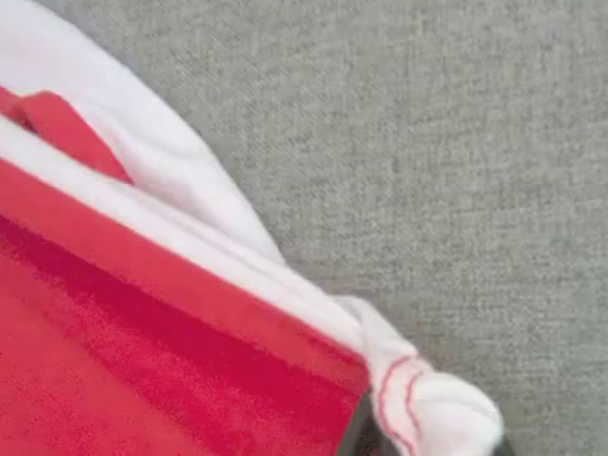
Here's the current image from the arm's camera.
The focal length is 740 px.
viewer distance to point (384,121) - 5.4 in
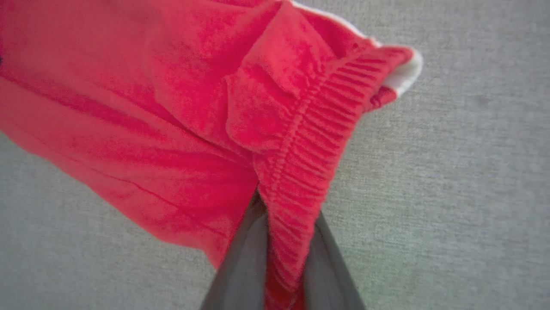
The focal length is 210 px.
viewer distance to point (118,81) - 5.1 in
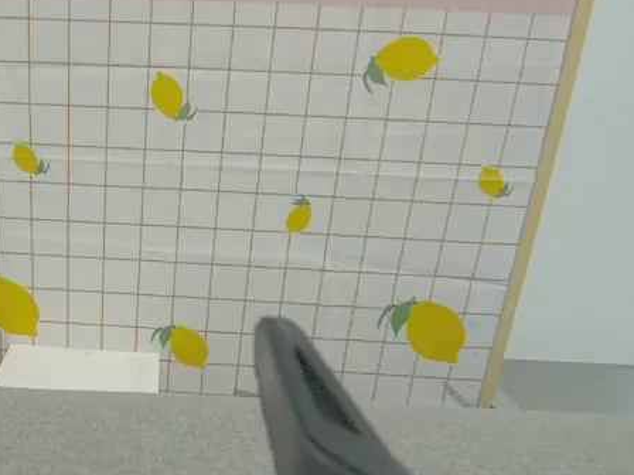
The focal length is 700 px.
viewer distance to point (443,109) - 36.5 in
